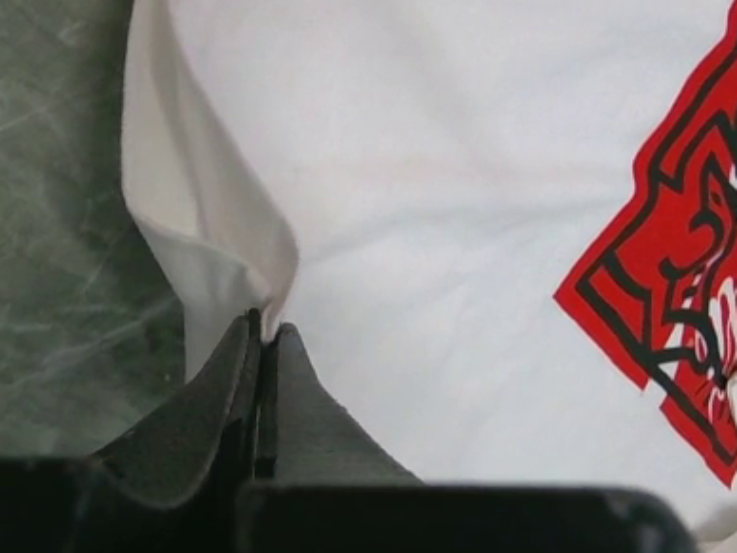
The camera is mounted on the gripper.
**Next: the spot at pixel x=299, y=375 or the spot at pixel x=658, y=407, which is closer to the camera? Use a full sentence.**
Of the spot at pixel x=299, y=375 and the spot at pixel x=658, y=407, the one in front from the camera's view is the spot at pixel x=299, y=375.

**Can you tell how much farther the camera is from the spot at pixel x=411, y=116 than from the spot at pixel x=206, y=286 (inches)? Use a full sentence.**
Subtracting the depth of the spot at pixel x=206, y=286 from that of the spot at pixel x=411, y=116 gives 2.2 inches.

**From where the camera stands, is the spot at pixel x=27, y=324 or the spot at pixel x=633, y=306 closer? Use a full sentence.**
Of the spot at pixel x=27, y=324 and the spot at pixel x=633, y=306, the shallower in depth is the spot at pixel x=27, y=324.

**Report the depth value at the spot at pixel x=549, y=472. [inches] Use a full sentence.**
The distance between the lens and the spot at pixel x=549, y=472 is 14.1 inches.

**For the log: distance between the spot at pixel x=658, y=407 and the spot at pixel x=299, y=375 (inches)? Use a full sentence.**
As the crow flies, the spot at pixel x=658, y=407 to the spot at pixel x=299, y=375 is 13.0 inches.

